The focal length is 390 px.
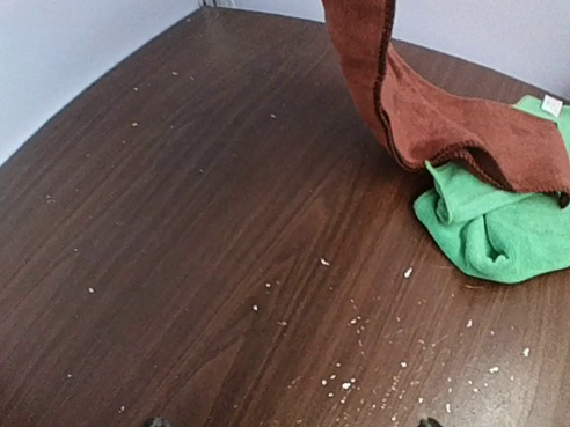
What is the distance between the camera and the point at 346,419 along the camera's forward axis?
23.5 cm

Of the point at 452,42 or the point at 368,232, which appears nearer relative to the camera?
the point at 368,232

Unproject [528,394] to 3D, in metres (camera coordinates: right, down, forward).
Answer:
(0.181, 0.130, 0.227)

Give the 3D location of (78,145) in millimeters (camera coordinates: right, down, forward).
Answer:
(-259, -89, 440)

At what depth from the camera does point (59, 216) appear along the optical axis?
0.369 metres

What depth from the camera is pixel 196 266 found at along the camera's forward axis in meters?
0.319

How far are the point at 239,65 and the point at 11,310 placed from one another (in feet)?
1.346

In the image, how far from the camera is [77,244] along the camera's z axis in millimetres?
344

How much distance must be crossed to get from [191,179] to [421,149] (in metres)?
0.221

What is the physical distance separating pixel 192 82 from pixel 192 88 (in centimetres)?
1.6

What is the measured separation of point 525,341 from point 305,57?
43.2 centimetres

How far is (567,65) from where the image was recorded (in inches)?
16.91

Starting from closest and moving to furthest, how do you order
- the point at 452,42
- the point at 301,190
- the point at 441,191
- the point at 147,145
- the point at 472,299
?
1. the point at 472,299
2. the point at 441,191
3. the point at 301,190
4. the point at 147,145
5. the point at 452,42

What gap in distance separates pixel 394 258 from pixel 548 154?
0.661 ft

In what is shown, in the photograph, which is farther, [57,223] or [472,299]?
[57,223]

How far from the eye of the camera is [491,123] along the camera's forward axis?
1.210 feet

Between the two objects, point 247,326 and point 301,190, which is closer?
point 247,326

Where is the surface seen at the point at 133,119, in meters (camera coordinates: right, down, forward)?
(-0.188, -0.119, 0.455)

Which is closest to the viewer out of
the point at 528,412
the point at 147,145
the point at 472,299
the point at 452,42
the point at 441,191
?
the point at 528,412

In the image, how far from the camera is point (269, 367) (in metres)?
0.263

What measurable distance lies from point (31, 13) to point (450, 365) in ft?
2.096

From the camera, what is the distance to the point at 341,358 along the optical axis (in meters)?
0.263

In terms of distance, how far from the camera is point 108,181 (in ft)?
1.290
